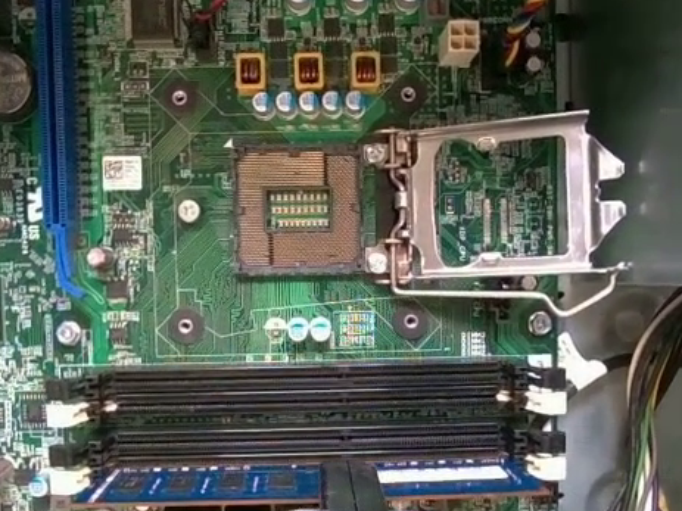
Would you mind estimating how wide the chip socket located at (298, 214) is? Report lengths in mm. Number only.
40
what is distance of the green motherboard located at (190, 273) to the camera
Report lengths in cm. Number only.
19.4
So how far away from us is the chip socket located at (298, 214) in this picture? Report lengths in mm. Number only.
192
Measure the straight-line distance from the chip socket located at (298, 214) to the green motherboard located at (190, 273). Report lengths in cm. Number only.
4.1
